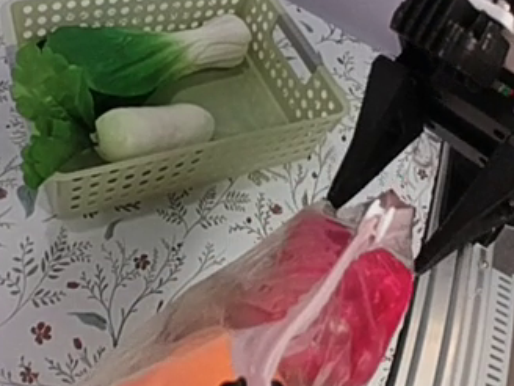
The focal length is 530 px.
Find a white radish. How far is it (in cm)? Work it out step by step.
Pixel: (130, 132)
Edges: (149, 107), (158, 152)
Apparent size = sqrt((158 - 149)**2 + (152 - 107)**2) = 46 px
Physical size ~ 4.1 cm
Distance from the camera = focal length * physical size / apparent size = 530 * 4.1 / 46 = 47.2 cm
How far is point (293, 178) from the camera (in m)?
0.540
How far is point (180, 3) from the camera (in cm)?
56.7
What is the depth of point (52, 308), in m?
0.384
